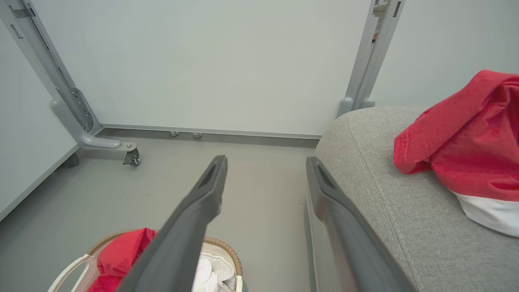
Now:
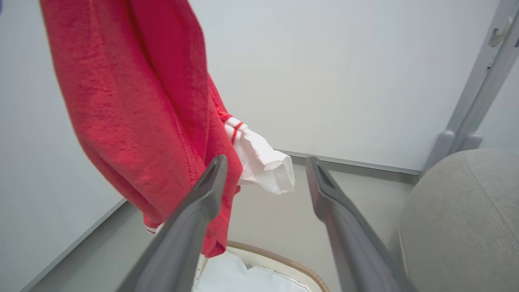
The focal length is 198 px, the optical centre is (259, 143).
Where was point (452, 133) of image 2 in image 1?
[351, 99]
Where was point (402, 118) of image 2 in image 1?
[309, 88]
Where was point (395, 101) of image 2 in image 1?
[301, 72]
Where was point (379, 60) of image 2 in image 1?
[282, 30]
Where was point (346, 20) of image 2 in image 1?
out of view
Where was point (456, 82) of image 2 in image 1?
[349, 51]
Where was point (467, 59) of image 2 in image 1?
[356, 29]
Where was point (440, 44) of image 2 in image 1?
[333, 14]
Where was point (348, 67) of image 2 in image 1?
[255, 38]
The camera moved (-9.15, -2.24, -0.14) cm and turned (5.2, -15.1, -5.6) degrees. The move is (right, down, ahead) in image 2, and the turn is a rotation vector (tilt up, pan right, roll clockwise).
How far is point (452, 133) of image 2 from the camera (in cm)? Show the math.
Same point in image 1: (351, 99)
Lens distortion: too large to triangulate
Depth ≈ 55.6 cm
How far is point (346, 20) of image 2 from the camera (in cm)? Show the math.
Same point in image 1: out of view, so can't triangulate
Depth ≈ 50.3 cm
